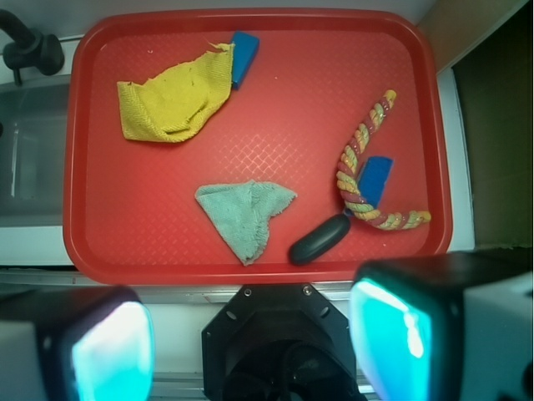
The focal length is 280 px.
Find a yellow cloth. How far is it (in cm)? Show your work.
Pixel: (170, 105)
Opposite edges: (121, 123), (231, 79)
Apparent size = sqrt((231 - 121)**2 + (123 - 79)**2) = 118 px
True size ~ 12.5 cm
Depth = focal length * true size / apparent size = 280 * 12.5 / 118 = 29.7 cm
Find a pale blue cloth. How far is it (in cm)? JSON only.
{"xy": [245, 214], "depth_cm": 27.5}
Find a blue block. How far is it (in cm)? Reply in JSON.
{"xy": [244, 58], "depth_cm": 29.1}
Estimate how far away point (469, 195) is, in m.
0.307
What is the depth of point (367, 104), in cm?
30.0
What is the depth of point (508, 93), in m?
0.250
